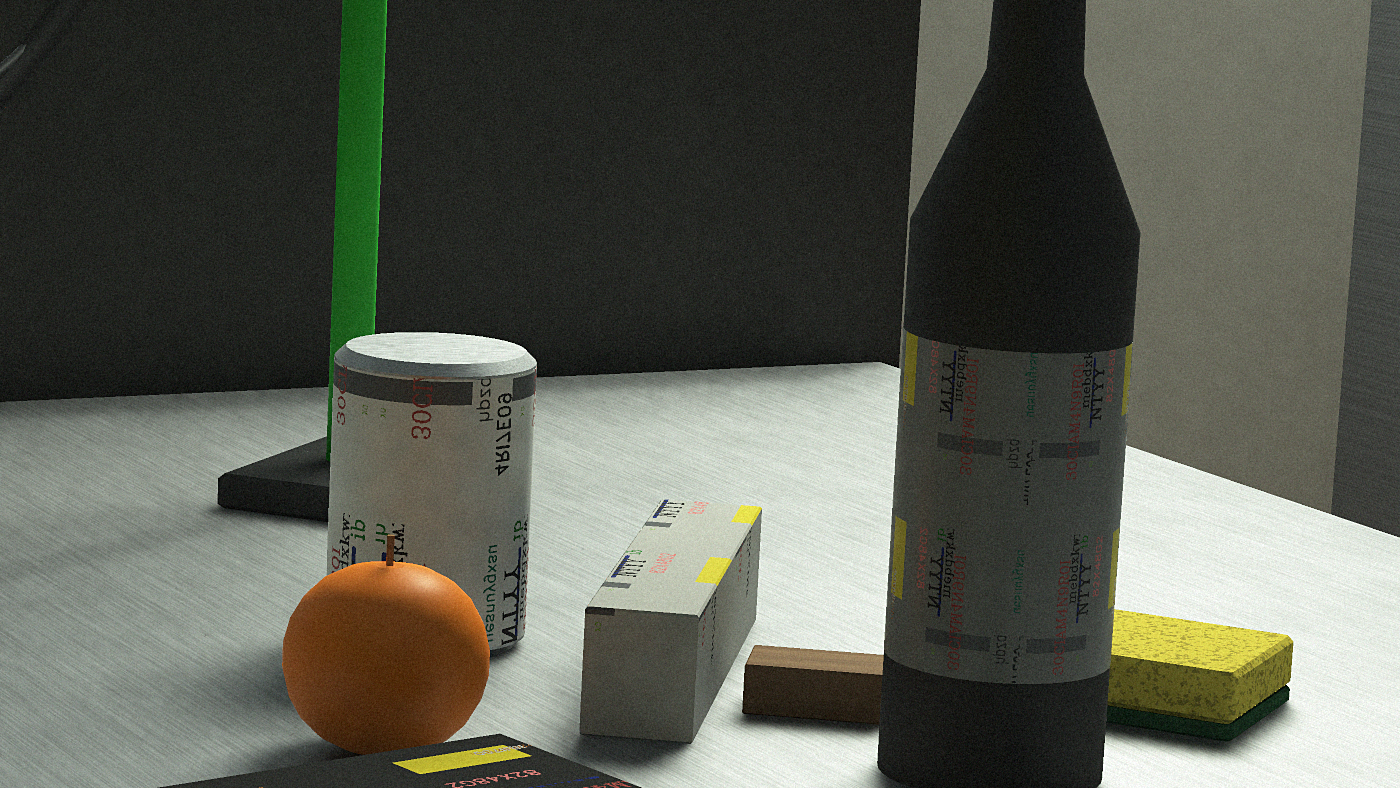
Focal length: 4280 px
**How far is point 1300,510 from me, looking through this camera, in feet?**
approx. 6.3 feet

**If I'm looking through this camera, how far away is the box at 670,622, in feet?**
approx. 4.8 feet

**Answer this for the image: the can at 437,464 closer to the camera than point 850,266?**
yes

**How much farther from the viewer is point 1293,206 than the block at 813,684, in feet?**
approx. 10.9 feet

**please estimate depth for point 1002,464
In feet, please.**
approx. 4.6 feet

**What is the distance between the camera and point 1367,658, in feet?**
approx. 5.4 feet

